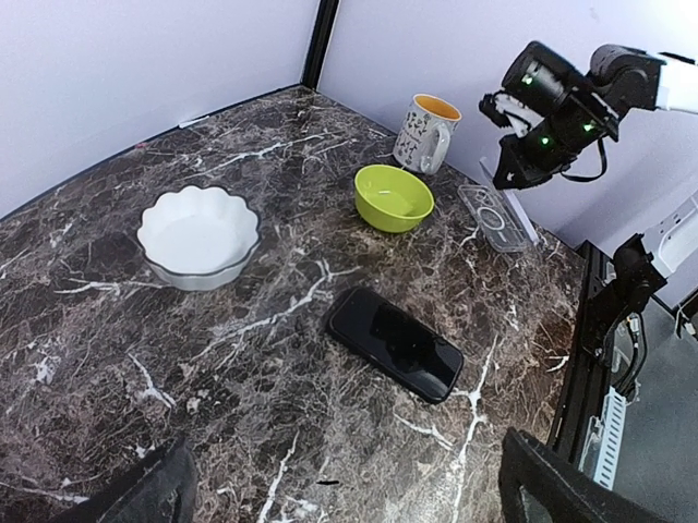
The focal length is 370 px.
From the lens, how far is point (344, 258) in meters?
0.464

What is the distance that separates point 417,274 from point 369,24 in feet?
1.868

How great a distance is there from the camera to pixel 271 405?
0.324 m

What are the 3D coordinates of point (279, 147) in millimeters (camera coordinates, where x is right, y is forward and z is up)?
(-99, 591, 190)

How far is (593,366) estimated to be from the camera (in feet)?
1.461

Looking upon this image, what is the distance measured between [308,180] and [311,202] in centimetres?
5.0

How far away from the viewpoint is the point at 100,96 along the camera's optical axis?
1.413 feet

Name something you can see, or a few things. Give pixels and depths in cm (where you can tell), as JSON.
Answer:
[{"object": "clear case", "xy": [496, 218]}, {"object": "mug", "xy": [425, 133], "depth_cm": 56.9}]

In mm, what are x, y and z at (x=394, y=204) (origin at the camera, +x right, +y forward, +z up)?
(79, 536, 85)

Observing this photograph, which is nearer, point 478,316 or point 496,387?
point 496,387

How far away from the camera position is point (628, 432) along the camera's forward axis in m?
0.378

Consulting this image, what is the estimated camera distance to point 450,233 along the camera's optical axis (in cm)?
55.2

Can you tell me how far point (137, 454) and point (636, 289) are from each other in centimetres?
62.1

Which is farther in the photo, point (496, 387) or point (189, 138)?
point (189, 138)

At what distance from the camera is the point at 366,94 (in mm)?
795

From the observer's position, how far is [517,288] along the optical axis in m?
0.509

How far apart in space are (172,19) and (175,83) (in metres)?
0.116

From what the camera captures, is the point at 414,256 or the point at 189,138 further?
the point at 189,138
